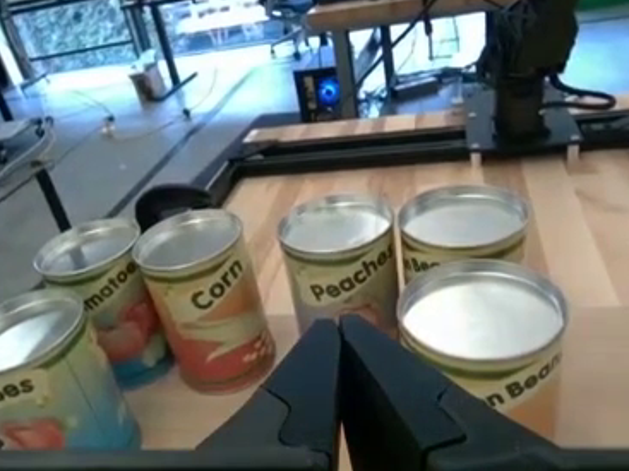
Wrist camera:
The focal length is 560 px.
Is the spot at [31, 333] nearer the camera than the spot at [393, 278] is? yes
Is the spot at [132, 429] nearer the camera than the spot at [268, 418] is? no
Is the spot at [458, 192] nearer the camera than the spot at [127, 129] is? yes
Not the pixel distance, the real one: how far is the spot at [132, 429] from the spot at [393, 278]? 17.6 centimetres
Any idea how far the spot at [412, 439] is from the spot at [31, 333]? 26.0 centimetres
